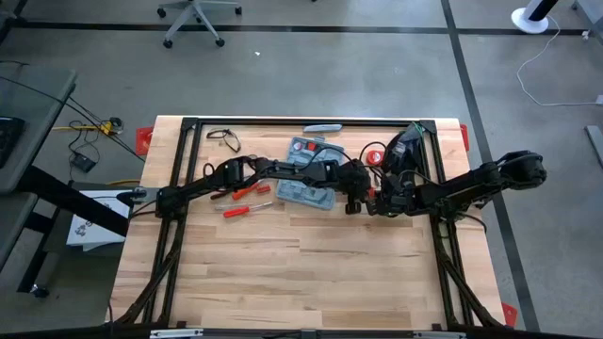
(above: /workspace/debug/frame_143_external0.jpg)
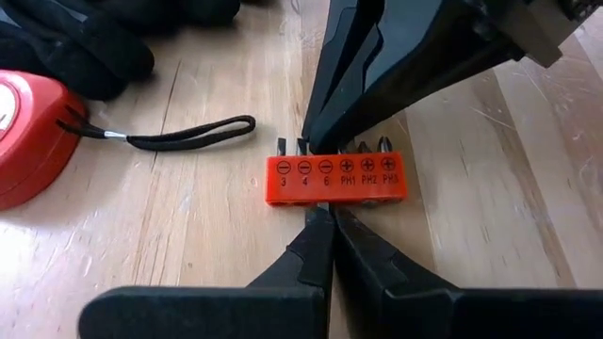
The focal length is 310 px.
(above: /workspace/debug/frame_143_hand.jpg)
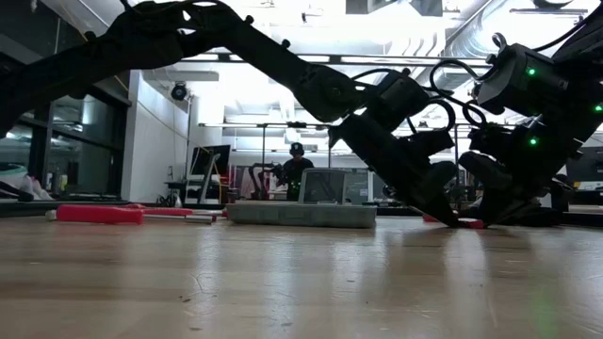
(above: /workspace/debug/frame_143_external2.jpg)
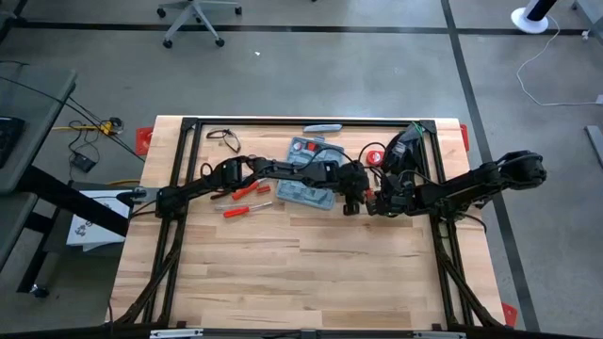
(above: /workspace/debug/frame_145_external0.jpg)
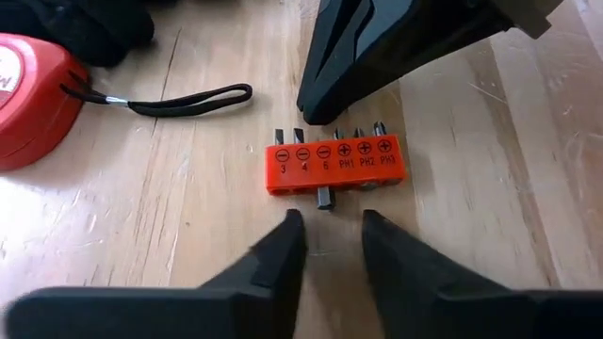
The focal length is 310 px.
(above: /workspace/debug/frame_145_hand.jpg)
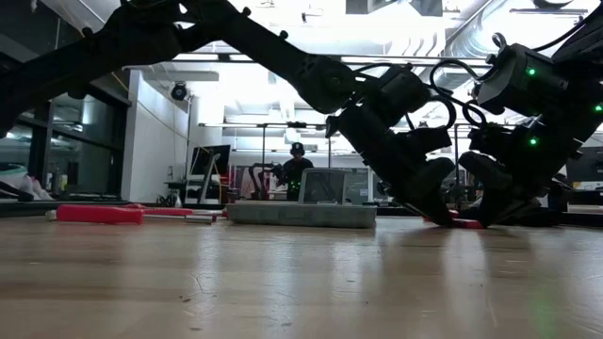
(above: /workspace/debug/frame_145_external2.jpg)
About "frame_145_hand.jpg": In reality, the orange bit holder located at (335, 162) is 18 mm wide.
